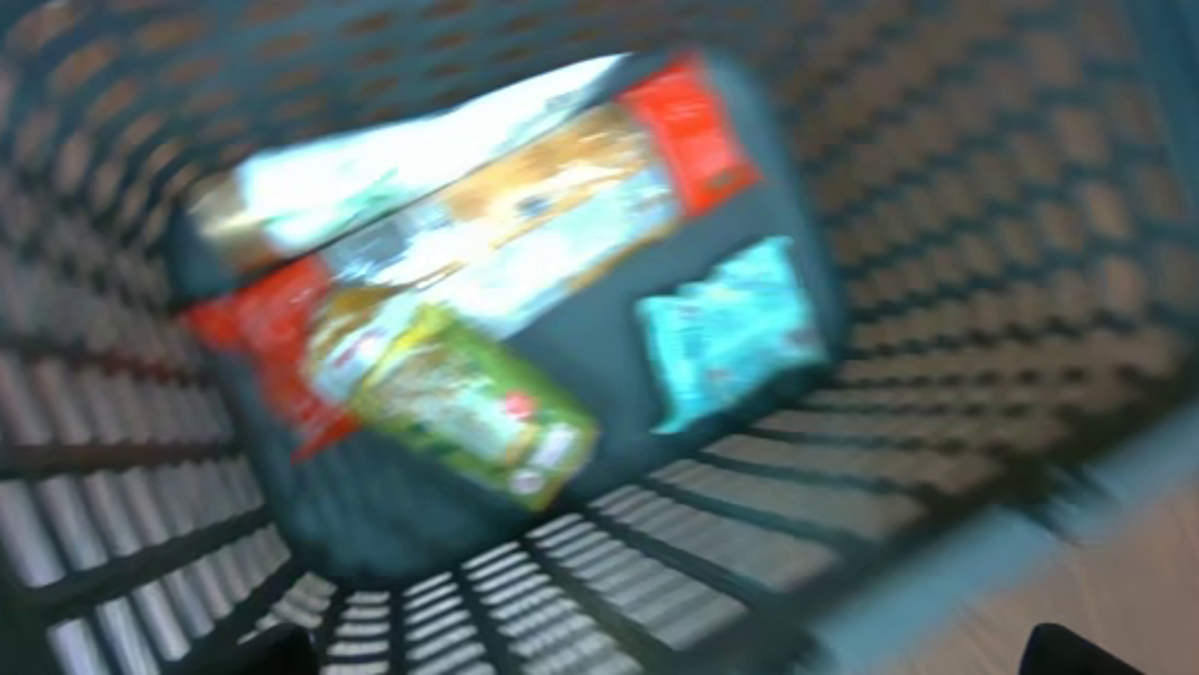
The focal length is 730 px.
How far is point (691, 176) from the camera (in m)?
0.426
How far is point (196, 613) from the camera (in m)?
0.251
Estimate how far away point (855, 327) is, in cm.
46.6
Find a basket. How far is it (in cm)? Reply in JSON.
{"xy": [1062, 190], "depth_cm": 33.0}
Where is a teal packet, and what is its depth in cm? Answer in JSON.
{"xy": [732, 334], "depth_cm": 42.9}
